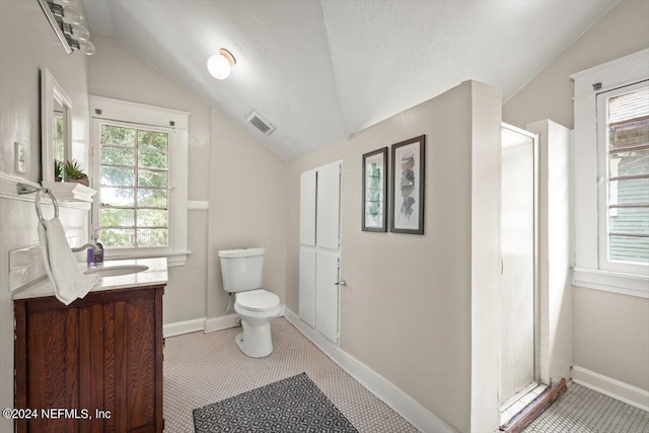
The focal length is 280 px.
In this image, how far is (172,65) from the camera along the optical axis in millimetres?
2496

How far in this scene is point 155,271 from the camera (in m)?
1.66

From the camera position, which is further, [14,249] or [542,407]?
[542,407]

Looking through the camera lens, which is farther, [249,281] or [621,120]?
[249,281]

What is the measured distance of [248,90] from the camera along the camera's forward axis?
7.70ft

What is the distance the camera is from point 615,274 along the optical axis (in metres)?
1.87

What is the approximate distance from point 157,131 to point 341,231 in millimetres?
2028

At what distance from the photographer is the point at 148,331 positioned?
1.34 meters

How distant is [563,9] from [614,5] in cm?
48

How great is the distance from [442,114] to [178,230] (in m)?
2.52

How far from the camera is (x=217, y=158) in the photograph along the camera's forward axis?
292cm

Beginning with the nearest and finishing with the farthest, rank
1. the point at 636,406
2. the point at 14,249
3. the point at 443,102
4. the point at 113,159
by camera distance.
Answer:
the point at 14,249 < the point at 443,102 < the point at 636,406 < the point at 113,159

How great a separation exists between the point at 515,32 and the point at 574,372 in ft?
7.89

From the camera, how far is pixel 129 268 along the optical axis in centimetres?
184

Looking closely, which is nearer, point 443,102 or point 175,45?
point 443,102

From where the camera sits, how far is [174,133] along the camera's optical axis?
273 centimetres

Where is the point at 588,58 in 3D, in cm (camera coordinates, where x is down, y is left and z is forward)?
(-115, -192, 201)

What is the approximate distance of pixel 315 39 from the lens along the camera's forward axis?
1.61 m

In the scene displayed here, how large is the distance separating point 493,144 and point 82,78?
2887 mm

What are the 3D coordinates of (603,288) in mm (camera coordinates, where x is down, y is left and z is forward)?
(502, -1949, 1932)

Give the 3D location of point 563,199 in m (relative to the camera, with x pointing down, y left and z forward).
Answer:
(-0.12, -1.73, 2.00)

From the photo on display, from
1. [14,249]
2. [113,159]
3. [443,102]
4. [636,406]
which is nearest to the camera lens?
[14,249]

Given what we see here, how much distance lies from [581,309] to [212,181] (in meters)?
3.36
